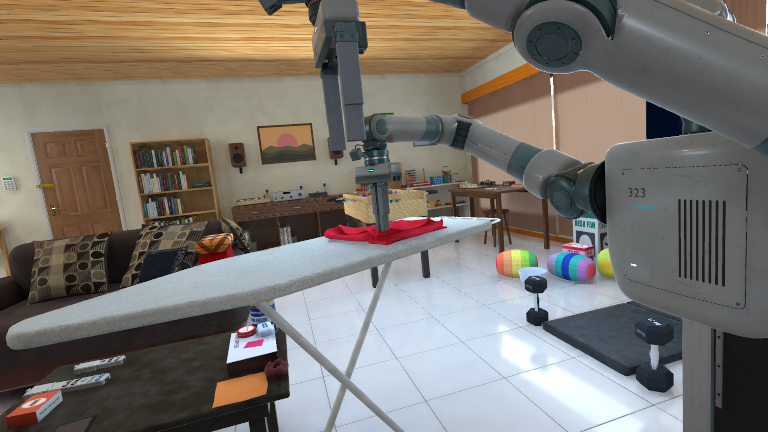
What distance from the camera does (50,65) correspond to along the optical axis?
3.98m

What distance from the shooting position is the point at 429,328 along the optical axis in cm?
240.9

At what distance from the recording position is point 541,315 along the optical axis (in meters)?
2.27

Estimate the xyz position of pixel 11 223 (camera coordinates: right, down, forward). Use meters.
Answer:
(-4.705, 0.095, 4.537)

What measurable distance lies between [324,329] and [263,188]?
334.8 centimetres

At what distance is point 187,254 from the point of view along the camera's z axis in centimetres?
246.0

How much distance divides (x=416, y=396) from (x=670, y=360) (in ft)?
4.11

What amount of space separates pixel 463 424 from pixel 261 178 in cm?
463.3

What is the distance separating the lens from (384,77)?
573.2 centimetres

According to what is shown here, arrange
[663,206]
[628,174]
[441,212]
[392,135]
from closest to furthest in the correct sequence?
[663,206] → [628,174] → [392,135] → [441,212]

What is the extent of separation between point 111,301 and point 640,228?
96.2 centimetres

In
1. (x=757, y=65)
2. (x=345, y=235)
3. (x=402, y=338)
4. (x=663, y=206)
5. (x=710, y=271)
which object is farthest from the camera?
(x=402, y=338)

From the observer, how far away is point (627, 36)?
35.4cm

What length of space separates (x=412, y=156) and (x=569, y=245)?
10.382ft

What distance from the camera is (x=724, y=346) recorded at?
2.283ft

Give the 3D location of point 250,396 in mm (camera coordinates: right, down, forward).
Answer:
(-393, 532, 1059)

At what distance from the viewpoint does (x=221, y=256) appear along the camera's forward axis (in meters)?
2.25

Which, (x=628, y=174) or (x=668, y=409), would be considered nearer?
(x=628, y=174)

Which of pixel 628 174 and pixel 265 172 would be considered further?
pixel 265 172

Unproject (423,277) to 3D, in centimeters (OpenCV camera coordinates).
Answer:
(39.0, 60.6, 354.2)

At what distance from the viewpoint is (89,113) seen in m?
4.67

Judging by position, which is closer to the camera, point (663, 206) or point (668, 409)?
point (663, 206)

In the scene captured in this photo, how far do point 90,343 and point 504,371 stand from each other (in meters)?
2.25
